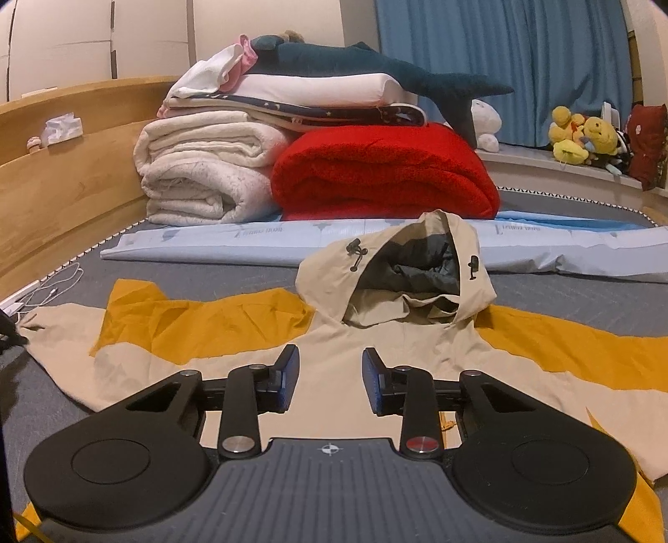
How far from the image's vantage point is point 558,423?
54 millimetres

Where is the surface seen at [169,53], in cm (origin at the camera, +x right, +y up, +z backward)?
(-80.6, 112.4, -108.3)

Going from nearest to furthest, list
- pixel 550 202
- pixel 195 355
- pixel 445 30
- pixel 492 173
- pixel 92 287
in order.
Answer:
pixel 195 355 → pixel 92 287 → pixel 550 202 → pixel 492 173 → pixel 445 30

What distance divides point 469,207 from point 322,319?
1.556 feet

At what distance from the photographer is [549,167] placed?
938 mm

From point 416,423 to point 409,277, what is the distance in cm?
38.3

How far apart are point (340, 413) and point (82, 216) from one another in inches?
42.48

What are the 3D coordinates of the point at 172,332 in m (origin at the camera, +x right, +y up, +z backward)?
(-0.231, -0.075, -0.407)

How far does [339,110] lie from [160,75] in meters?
1.037

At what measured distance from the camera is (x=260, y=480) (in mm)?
47

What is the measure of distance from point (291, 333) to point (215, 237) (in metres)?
0.458

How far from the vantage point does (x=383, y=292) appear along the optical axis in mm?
454

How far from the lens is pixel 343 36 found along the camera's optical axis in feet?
3.275

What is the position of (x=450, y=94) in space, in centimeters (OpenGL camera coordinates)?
(33.1, 52.2, -71.7)

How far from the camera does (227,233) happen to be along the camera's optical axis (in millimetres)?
774

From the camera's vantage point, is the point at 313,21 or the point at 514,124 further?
the point at 514,124

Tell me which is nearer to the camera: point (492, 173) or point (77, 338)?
point (77, 338)

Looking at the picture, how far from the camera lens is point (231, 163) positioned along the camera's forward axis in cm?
86.1

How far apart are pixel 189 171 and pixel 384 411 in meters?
0.939

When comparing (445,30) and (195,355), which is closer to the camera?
(195,355)

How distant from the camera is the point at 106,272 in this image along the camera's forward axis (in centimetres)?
71.1

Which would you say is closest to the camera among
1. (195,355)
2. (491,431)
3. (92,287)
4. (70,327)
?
(491,431)

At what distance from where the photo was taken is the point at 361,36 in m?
1.191
